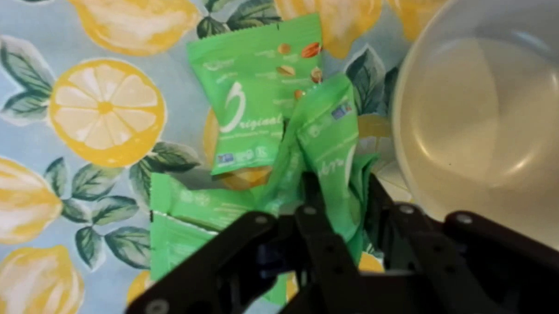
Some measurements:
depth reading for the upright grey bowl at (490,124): 23.1 cm.
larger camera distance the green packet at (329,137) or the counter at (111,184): The counter.
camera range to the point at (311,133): 16.7 cm.
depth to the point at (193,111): 23.5 cm.
